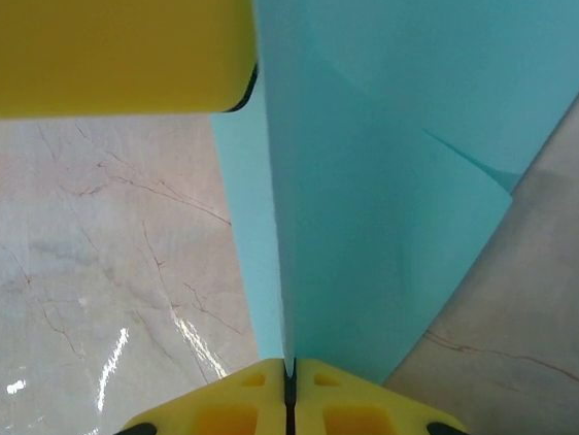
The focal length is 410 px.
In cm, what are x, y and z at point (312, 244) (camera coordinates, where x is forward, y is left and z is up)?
(9.5, -0.5, -0.6)

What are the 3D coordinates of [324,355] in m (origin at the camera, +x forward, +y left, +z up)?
(0.094, -0.008, -0.032)

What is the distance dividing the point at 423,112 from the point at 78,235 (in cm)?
14.4

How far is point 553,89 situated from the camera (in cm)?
6.6

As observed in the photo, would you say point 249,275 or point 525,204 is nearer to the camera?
point 525,204

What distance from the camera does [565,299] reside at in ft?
0.216

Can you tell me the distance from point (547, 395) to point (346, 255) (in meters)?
0.044

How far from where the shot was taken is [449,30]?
74 mm

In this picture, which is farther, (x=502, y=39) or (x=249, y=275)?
(x=249, y=275)

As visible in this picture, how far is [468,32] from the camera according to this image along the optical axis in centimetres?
7.2

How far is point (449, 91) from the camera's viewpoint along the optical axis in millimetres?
75

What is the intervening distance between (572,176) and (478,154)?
1.5 centimetres

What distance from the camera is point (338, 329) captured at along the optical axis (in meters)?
0.091

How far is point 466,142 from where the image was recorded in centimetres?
7.4

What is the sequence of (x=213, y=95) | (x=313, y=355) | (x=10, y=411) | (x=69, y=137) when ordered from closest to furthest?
1. (x=213, y=95)
2. (x=313, y=355)
3. (x=69, y=137)
4. (x=10, y=411)

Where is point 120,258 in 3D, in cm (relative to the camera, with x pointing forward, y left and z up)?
(14.6, 6.2, -1.5)

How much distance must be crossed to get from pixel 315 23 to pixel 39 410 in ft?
0.715

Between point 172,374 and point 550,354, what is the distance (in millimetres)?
107

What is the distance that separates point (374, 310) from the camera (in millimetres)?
86

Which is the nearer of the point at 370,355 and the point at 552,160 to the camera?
the point at 552,160

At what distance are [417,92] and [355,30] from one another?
2.0cm

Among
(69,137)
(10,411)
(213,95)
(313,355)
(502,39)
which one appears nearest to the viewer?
(213,95)

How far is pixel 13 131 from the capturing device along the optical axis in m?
0.200
